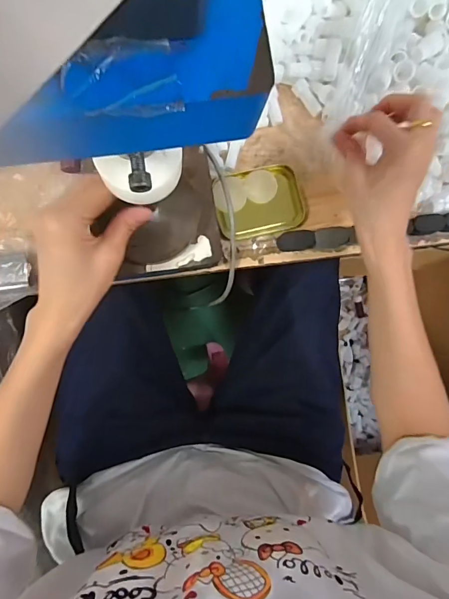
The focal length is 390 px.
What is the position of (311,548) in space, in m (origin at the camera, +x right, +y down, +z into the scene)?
(0.067, 0.192, 0.303)

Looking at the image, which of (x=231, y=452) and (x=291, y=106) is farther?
(x=231, y=452)

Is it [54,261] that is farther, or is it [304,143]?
[304,143]

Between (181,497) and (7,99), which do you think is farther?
(181,497)

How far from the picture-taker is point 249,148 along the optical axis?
431 mm

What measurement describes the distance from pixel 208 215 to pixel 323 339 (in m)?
0.293

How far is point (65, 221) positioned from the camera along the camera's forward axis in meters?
0.288

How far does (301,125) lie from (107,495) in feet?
1.611

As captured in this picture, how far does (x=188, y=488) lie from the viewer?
46.0cm

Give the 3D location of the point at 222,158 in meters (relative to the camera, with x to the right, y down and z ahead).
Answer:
(-0.002, -0.151, 0.420)

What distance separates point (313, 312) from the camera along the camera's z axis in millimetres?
574

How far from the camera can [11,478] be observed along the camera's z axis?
0.353m

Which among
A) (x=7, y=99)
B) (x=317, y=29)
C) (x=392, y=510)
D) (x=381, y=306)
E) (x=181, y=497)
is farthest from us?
(x=181, y=497)

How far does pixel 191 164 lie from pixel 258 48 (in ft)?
0.927

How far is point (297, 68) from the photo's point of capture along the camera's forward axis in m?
0.432

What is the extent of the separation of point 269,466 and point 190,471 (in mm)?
99

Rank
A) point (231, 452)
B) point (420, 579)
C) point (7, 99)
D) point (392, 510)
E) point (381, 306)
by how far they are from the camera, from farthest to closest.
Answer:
point (231, 452) > point (381, 306) > point (392, 510) > point (420, 579) > point (7, 99)

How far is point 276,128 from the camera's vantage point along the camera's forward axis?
43.6 centimetres

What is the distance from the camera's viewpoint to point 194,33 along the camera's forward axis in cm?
11.4

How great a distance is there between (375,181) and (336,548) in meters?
0.308

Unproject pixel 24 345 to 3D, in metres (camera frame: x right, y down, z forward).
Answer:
(-0.171, 0.039, 0.335)

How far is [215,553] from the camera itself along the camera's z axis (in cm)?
29.1

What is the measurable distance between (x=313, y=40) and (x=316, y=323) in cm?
35.1
